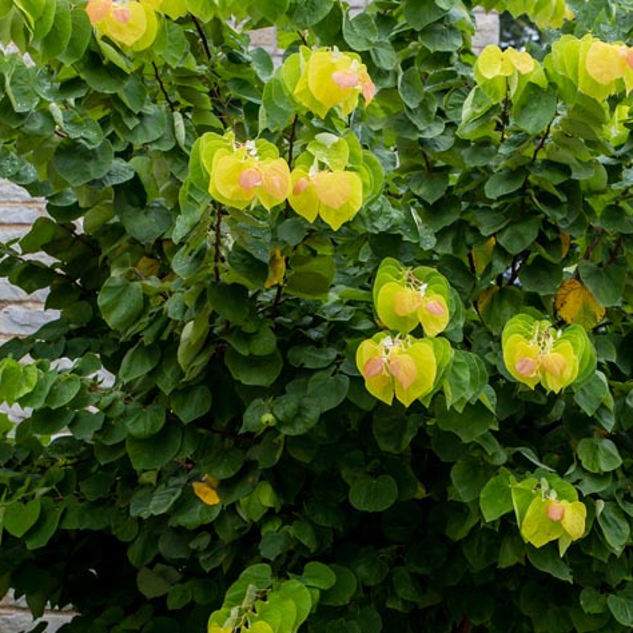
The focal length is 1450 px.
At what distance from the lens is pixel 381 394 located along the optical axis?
2732 millimetres

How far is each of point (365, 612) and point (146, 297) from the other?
93 centimetres

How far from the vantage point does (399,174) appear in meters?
3.72

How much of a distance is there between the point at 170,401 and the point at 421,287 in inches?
32.2

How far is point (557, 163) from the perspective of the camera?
10.6 feet

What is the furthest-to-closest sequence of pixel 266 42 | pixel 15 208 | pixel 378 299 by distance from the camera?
1. pixel 266 42
2. pixel 15 208
3. pixel 378 299

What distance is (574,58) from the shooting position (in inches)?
116

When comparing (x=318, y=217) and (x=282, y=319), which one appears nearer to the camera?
(x=318, y=217)

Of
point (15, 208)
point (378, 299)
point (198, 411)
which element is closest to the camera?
point (378, 299)

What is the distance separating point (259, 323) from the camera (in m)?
3.27

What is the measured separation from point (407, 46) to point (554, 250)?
1.98 feet

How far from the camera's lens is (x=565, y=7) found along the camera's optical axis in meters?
3.57

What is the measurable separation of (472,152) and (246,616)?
1155 mm

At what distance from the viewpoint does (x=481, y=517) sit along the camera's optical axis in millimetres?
3227

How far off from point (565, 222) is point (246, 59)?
91 centimetres

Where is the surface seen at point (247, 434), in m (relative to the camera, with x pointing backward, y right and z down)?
(-3.61, -0.17, 0.29)

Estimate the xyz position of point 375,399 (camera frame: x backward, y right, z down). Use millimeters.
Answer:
(-3345, 137, 193)

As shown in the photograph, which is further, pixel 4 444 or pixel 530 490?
pixel 4 444

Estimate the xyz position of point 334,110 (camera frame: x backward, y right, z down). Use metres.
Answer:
(-3.08, 0.04, -0.43)

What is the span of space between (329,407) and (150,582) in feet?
2.63

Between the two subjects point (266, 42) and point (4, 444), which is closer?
point (4, 444)

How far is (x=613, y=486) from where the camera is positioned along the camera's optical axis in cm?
339

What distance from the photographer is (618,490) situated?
3.40 meters
